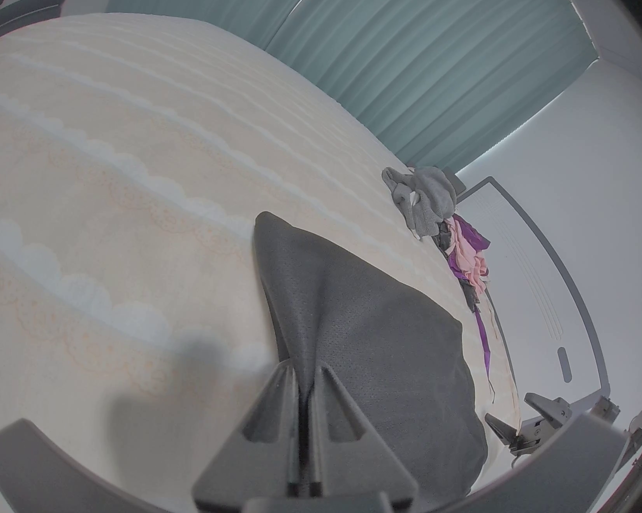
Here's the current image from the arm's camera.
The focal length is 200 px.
Depth reading at the surface at (142, 115) in centimeters? Reply in plain English.
=> The surface at (142, 115) appears at a camera distance of 10.5 cm.
Need depth of the surface at (483, 181) from the camera. [centimeters] Reply in plain English.
=> The distance between the lens and the surface at (483, 181) is 120.1 cm.
Less than 60 cm between the lens and the surface at (375, 228)? (yes/no)
=> Yes
From where the camera is, is the surface at (456, 269) the more distant one compared to the surface at (185, 260)? (yes/no)
=> Yes
Find the depth of the surface at (480, 209). [centimeters] Reply in plain English.
=> The camera sees the surface at (480, 209) at a depth of 114.0 cm.
What's the depth of the surface at (136, 160) in this frame in centimeters? Reply in plain English.
=> In camera coordinates, the surface at (136, 160) has a depth of 9.0 cm.
